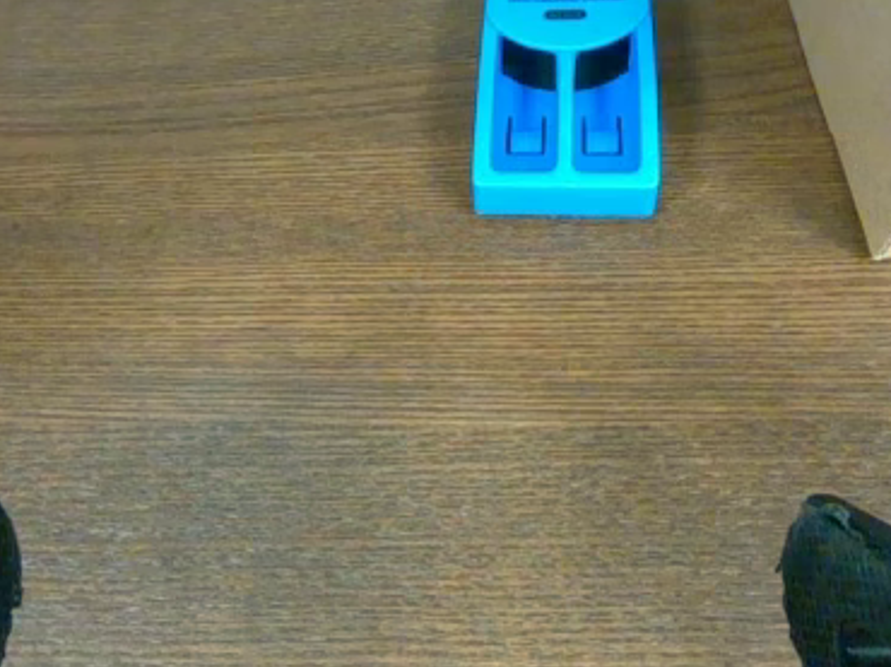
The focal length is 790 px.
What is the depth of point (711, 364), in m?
0.20
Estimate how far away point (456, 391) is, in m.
0.21
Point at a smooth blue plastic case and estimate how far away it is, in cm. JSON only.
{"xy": [569, 126], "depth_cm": 22.6}
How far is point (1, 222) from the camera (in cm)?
26.7
